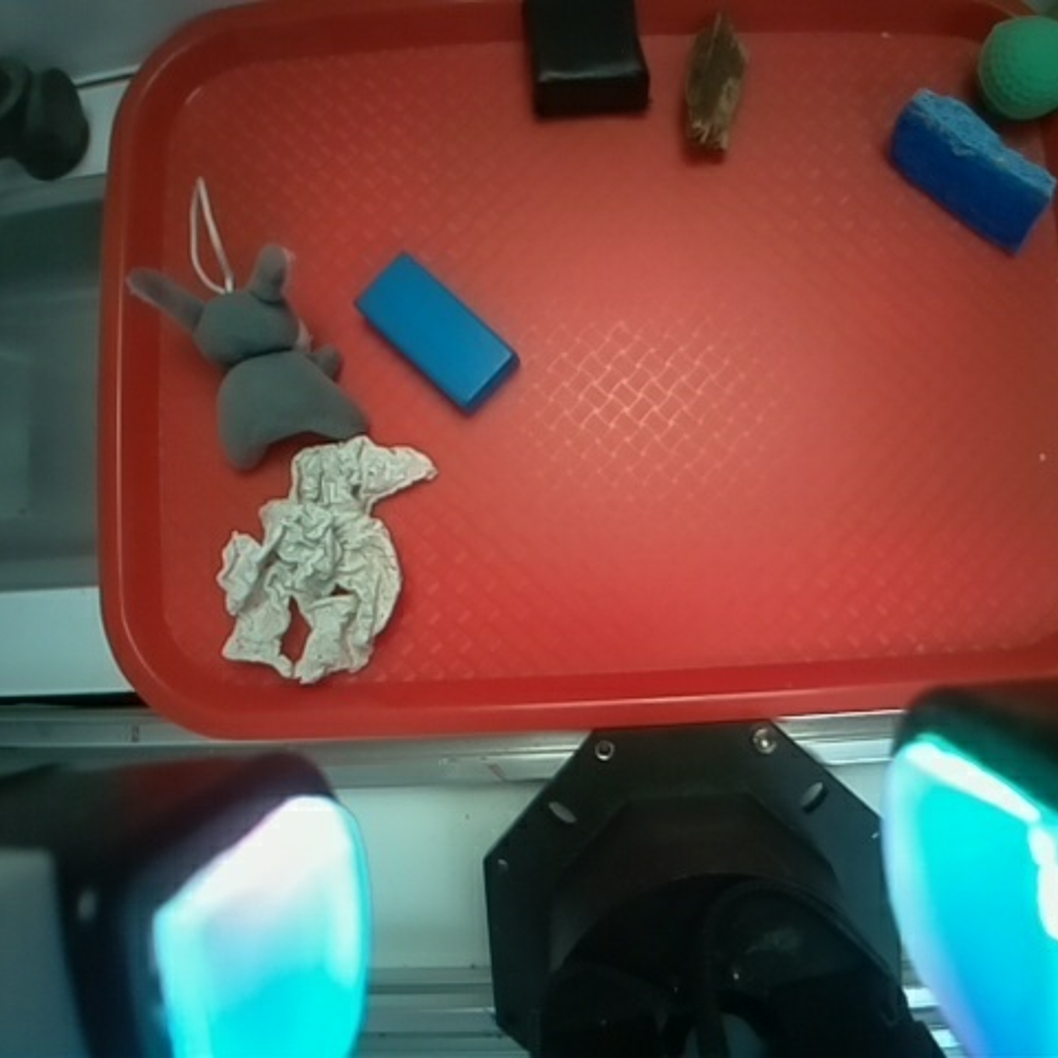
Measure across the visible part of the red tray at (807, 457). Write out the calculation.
Real size ≈ 24.7 cm
Edge pixels: (615, 117), (629, 723)
Apparent size = √((629 − 615)² + (723 − 117)²) = 606 px
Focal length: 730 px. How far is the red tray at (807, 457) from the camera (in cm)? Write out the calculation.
Distance = focal length × real size ÷ apparent size = 730 × 24.7 ÷ 606 = 29.8 cm
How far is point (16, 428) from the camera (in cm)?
30.1
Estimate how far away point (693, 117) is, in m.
0.29
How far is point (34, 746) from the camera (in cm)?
29.2
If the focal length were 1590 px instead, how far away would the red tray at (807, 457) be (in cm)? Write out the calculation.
Distance = focal length × real size ÷ apparent size = 1590 × 24.7 ÷ 606 = 64.8 cm
